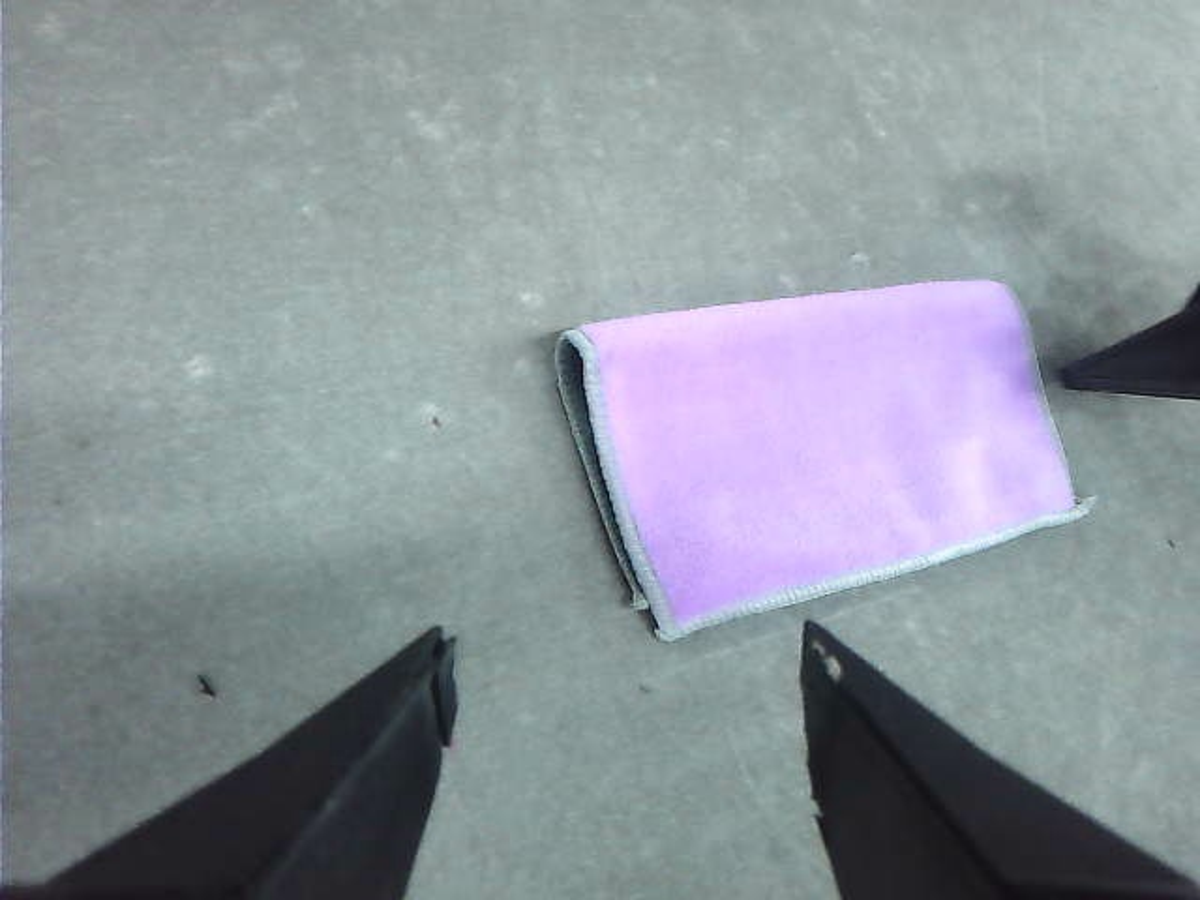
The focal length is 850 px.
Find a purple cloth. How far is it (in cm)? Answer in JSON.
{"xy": [797, 449], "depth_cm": 35.7}
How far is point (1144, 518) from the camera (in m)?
0.42
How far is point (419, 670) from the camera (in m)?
0.11
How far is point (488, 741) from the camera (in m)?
0.28
